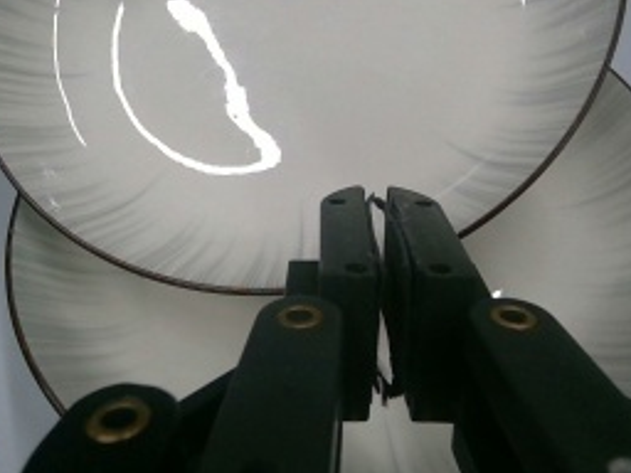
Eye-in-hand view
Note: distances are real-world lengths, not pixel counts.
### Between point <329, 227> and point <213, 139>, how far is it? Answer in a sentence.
Measured in 3D, the distance from point <213, 139> to point <329, 227> is 0.083 m.

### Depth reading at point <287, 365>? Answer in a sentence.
Measured from the camera, point <287, 365> is 0.062 m away.

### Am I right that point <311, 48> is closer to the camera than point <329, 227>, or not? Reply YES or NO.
NO

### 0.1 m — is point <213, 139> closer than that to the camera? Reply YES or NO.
NO

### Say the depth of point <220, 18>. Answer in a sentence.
The z-distance from the camera to point <220, 18> is 0.178 m.

